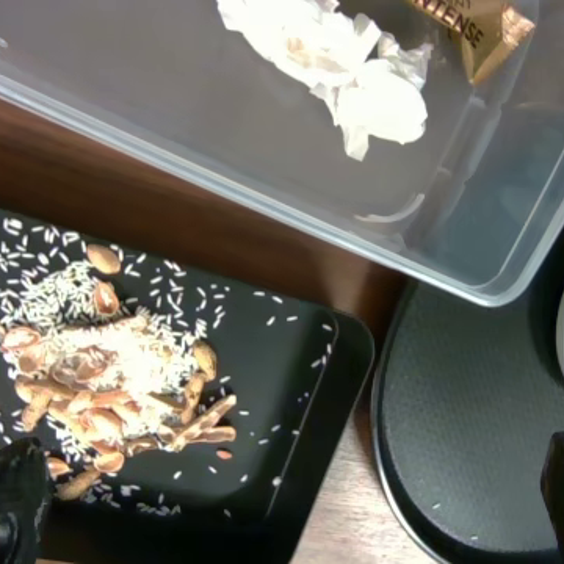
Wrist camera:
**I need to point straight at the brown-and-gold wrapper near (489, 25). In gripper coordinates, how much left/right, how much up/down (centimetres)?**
Shift 10.5cm right and 7.7cm up.

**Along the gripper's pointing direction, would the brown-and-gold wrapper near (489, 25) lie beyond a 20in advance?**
no

